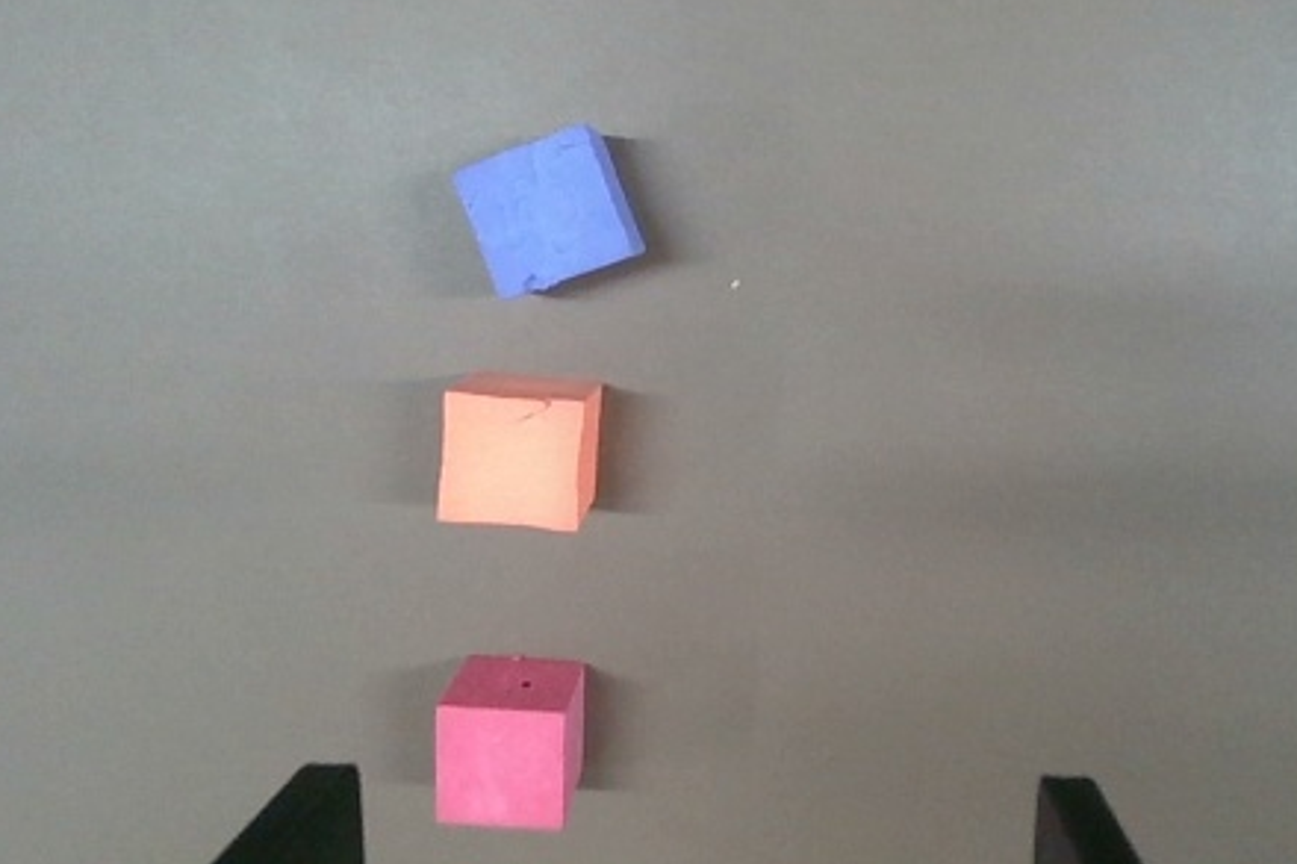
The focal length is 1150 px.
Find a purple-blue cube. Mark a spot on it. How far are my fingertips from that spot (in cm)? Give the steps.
Where the fingertips would meet: pixel (701, 839), depth ≈ 16.4 cm
Purple-blue cube: pixel (549, 216), depth ≈ 48.6 cm
Forward = object depth - fingertip depth = 48.6 - 16.4 = 32.2 cm
Right of the fingertips ≈ -8.4 cm
Down from the fingertips ≈ -14.3 cm
Total distance = sqrt(forward^2 + right^2 + down^2) = sqrt(32.2^2 + (-8.4)^2 + (-14.3)^2) = 36.2 cm
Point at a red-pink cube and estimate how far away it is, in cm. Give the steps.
Pixel: (511, 712)
Opposite edges: (506, 825), (512, 654)
Apparent size = sqrt((512 - 506)^2 + (825 - 654)^2) = 171 px
Actual size ≈ 8.2 cm
Depth = focal length * actual size / apparent size = 1150 * 8.2 / 171 = 55.1 cm
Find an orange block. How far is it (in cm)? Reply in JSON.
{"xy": [517, 432], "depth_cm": 49.9}
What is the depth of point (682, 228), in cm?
54.4
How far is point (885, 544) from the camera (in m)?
0.572
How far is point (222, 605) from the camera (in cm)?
57.1
